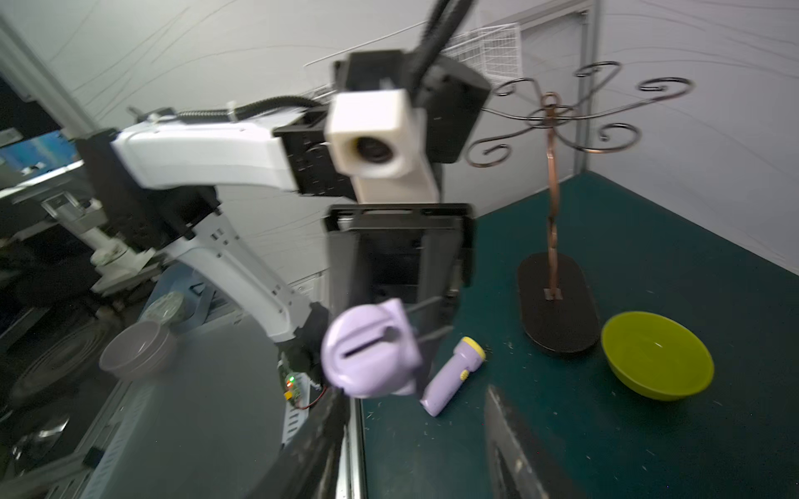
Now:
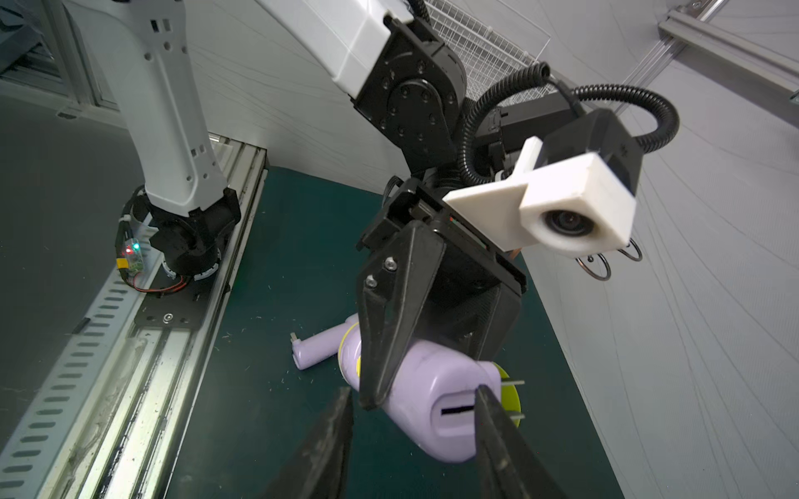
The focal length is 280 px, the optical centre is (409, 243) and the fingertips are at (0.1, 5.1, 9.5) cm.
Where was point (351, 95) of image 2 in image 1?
[295, 189]
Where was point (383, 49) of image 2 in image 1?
[283, 149]
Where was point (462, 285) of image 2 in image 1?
[413, 253]
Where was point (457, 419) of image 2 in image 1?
[365, 354]
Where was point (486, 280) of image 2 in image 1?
[418, 236]
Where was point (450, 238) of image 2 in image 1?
[360, 227]
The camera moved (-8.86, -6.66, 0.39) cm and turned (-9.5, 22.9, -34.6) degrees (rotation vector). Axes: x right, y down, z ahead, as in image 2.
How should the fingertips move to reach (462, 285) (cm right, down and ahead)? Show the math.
Match in image 1: (413, 253)
Lens distortion: small
With the camera's turn undone = (413, 253) rotated by (9.5, -22.9, 34.6) degrees = (309, 173)
Parallax in x = 309 - 462 = -153 px
Pixels from centre = 309 - 409 = -100 px
Depth = (focal length * move right - pixels from centre * move ahead) / parallax = (280 * (-8.86) - (-100) * 0.39) / (-153) = (-2480.8 - (-39)) / (-153) = -2441.8 / (-153) = 16.0 cm
Right of the camera ≈ 3.1 cm
Down from the camera ≈ 2.2 cm
From the fingertips = (right, down, depth) - fingertips = (3.1, 2.2, 16.0) - (0.1, 5.1, 9.5) = (3.0, -2.9, 6.5) cm
Would closing now pinch that exact spot? no
